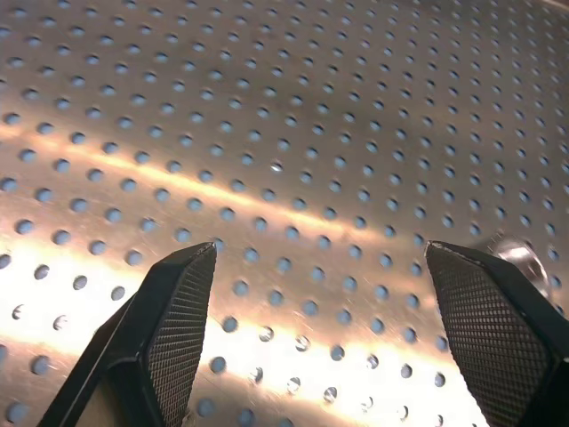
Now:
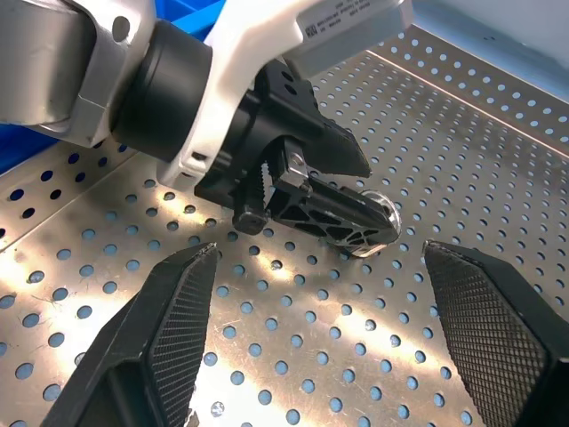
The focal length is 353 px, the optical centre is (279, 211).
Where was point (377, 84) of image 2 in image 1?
out of view
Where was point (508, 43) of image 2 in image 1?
out of view
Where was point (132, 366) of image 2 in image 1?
on the gripper
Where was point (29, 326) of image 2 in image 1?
out of view
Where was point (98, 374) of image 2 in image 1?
on the gripper
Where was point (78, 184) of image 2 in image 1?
out of view
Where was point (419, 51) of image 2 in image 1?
out of view
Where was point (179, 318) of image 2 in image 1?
on the gripper
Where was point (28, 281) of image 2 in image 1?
out of view
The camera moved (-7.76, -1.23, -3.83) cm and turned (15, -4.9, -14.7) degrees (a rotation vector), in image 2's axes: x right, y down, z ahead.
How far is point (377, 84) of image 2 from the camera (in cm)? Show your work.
Match in image 1: out of view, so can't triangulate
Depth ≈ 34.7 cm
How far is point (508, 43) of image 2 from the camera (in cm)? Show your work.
Match in image 1: out of view, so can't triangulate
Depth ≈ 44.9 cm
